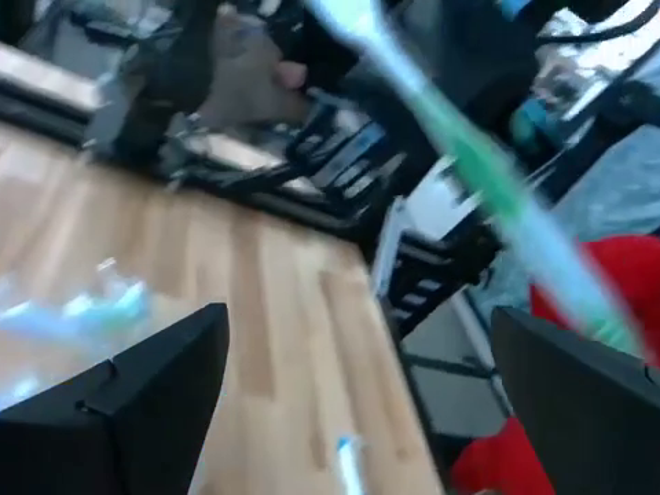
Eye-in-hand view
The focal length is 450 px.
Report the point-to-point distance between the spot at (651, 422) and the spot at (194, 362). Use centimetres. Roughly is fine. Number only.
7
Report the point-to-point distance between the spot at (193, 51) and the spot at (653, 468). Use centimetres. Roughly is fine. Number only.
53
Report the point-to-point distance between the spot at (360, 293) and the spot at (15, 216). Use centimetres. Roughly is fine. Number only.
43
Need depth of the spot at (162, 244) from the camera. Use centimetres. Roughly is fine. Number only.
50
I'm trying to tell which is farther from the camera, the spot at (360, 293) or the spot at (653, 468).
spot at (360, 293)
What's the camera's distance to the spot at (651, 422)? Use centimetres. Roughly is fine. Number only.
6
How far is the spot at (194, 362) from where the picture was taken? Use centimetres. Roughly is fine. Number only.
8
